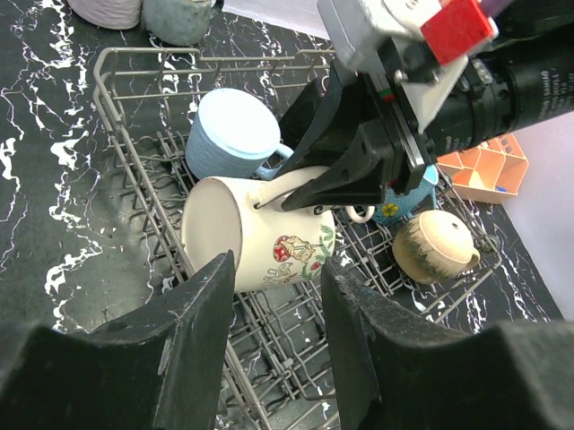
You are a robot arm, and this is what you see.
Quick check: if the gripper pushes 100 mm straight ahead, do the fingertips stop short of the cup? no
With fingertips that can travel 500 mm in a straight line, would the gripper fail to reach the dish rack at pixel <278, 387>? no
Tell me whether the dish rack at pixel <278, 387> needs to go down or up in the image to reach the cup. up
